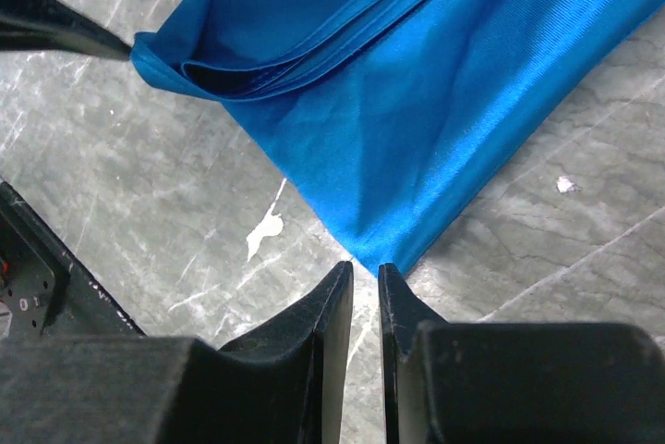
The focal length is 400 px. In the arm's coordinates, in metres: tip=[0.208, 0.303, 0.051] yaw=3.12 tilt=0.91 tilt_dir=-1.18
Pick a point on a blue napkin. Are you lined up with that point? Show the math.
Blue napkin: at (389, 94)
Going straight down, the gripper lands at: (403, 257)
Offset right in the image ≈ -0.006 m
Offset up in the image ≈ 0.072 m
Image right, in the arm's axes = (cos(yaw), sin(yaw)) = (cos(3.12), sin(3.12)) = (-1.000, 0.022)
Image up, in the arm's axes = (-sin(yaw), cos(yaw)) = (-0.022, -1.000)
Move = offset right × image right + offset up × image up = -0.006 × (-1.000, 0.022) + 0.072 × (-0.022, -1.000) = (0.004, -0.072) m
Target = tip + move = (0.208, 0.303) + (0.004, -0.072) = (0.212, 0.231) m
Distance to move = √(0.004² + (-0.072)²) = 0.072 m
Lined up (within 0.02 m)? 0.072 ≥ 0.02, so no
